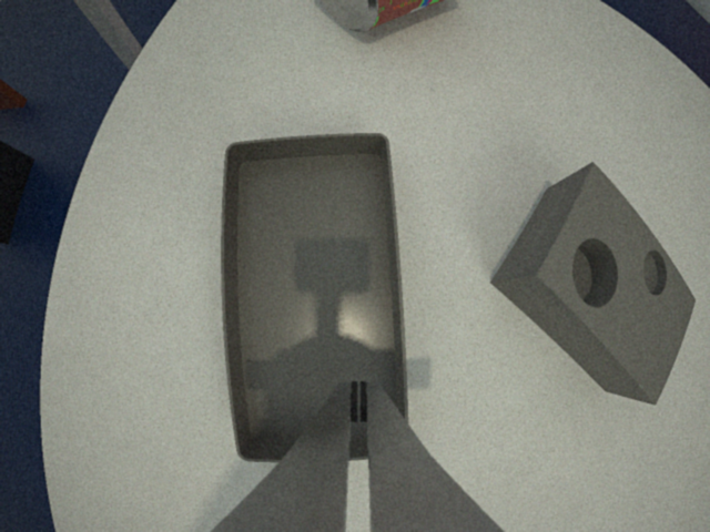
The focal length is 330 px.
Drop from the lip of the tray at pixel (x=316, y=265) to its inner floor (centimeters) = 2.4
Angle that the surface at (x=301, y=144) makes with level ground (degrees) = 89
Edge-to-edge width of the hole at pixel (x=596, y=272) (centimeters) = 3.7
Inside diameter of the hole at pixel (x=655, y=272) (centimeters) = 2.9
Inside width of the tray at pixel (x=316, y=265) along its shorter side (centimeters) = 9.0
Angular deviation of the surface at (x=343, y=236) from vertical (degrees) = 90
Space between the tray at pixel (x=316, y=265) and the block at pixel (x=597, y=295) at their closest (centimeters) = 6.2
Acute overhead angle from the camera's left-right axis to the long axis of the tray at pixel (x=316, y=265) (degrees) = 87
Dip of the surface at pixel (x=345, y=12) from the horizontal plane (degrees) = 90
